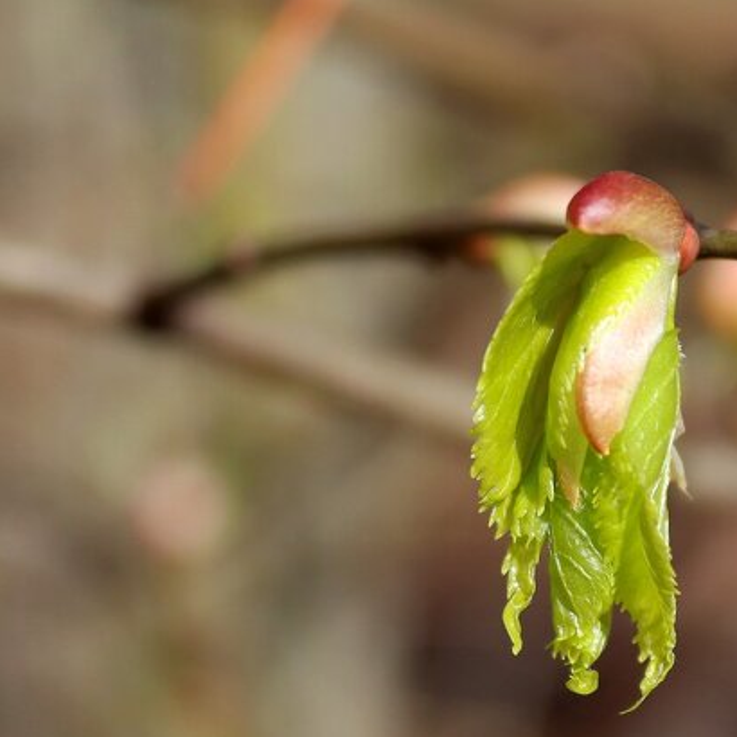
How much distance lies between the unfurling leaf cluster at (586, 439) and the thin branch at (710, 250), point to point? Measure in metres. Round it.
0.01 metres
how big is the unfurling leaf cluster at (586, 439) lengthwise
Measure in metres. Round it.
0.02 metres
